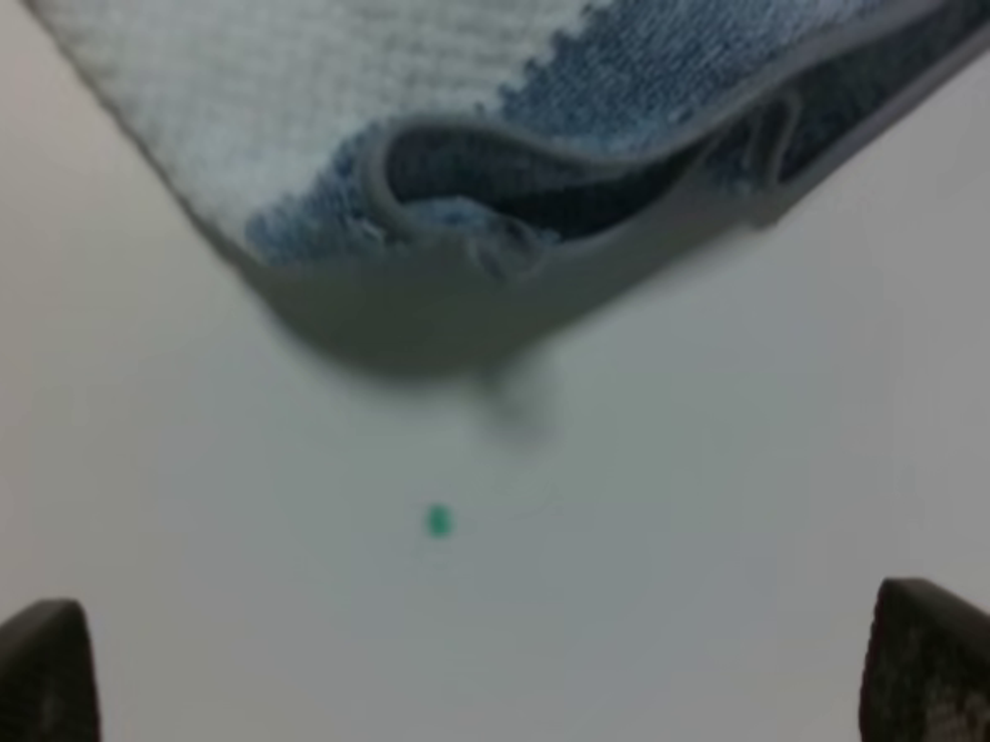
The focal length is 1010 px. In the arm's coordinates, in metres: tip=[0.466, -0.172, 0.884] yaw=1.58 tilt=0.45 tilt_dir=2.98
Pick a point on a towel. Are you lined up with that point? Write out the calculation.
Towel: pixel (496, 140)
Where the gripper would land: (410, 547)
Gap right in the picture ≈ 0.015 m
Gap up in the picture ≈ 0.091 m
Picture right, in the arm's axes = (cos(yaw), sin(yaw)) = (cos(1.58), sin(1.58)) = (-0.009, 1.000)
Picture up, in the arm's axes = (-sin(yaw), cos(yaw)) = (-1.000, -0.009)
Move = gap right × picture right + gap up × picture up = 0.015 × (-0.009, 1.000) + 0.091 × (-1.000, -0.009) = (-0.091, 0.014) m
Goal = tip + move = (0.466, -0.172) + (-0.091, 0.014) = (0.375, -0.158) m
Distance to move = √((-0.091)² + 0.014²) = 0.092 m
Lined up (within 0.02 m)? 0.092 ≥ 0.02, so no
